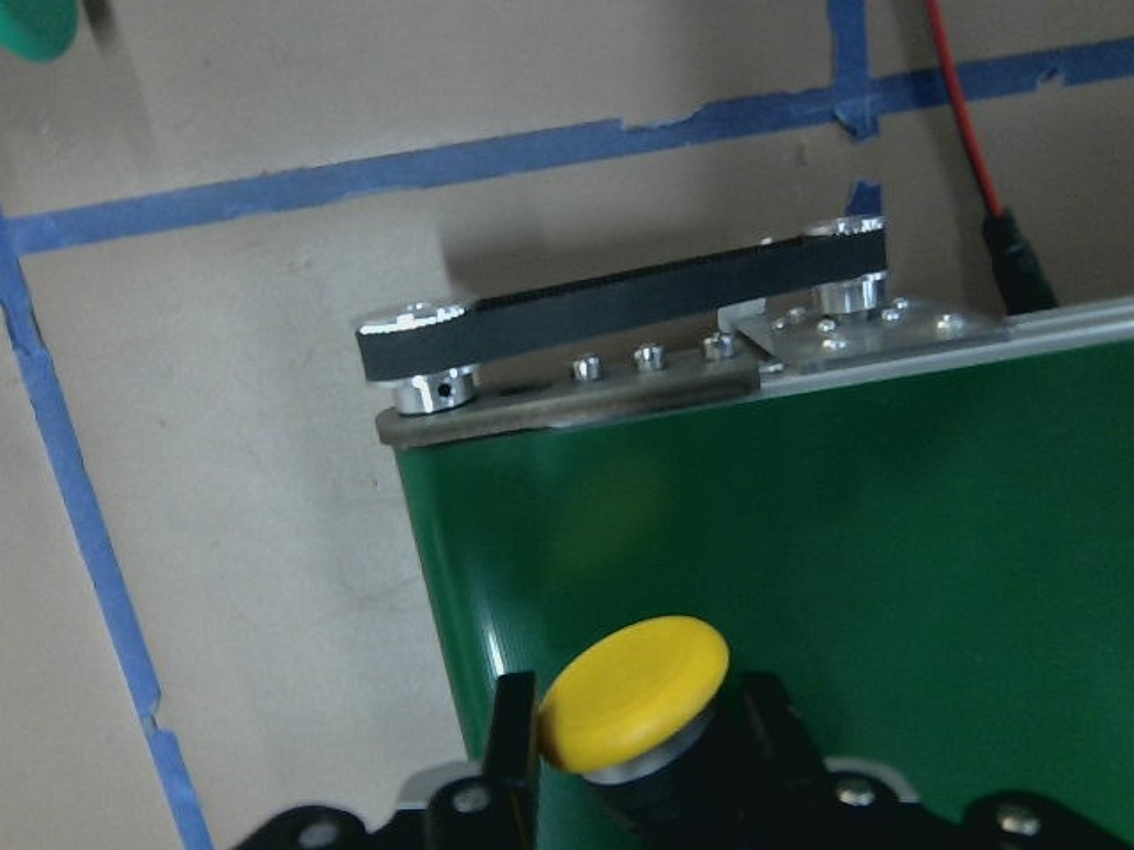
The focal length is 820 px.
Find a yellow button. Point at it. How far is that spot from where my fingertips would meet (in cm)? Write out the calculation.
Where the fingertips would meet: pixel (635, 722), depth ≈ 16.0 cm
Yellow button: pixel (631, 691), depth ≈ 13.9 cm
Ahead = object depth - fingertip depth = 13.9 - 16.0 = -2.1 cm
Right of the fingertips ≈ -0.2 cm
Down from the fingertips ≈ -1.3 cm
Total distance = sqrt(ahead^2 + right^2 + down^2) = sqrt((-2.1)^2 + (-0.2)^2 + (-1.3)^2) = 2.5 cm
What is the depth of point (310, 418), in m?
0.243
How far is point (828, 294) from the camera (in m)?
0.196
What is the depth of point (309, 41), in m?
0.215
